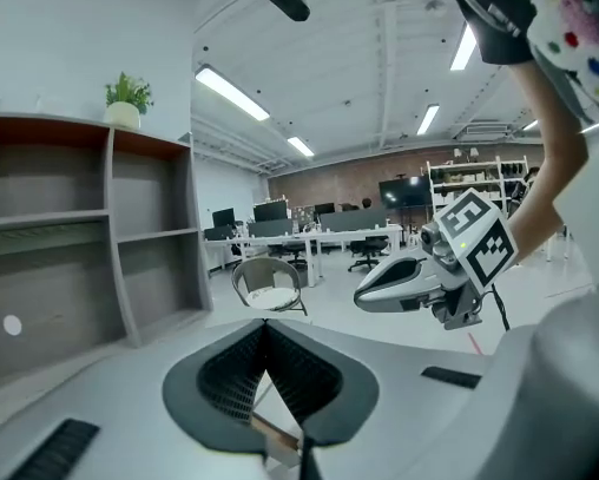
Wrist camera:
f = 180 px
Find the depth of point (267, 68).
It's 169 cm away.

Which of point (364, 261) and point (263, 386) is at the greater distance from the camera?
It would be point (364, 261).

what is distance between point (263, 386) and point (267, 68)
They're about 284 cm apart.

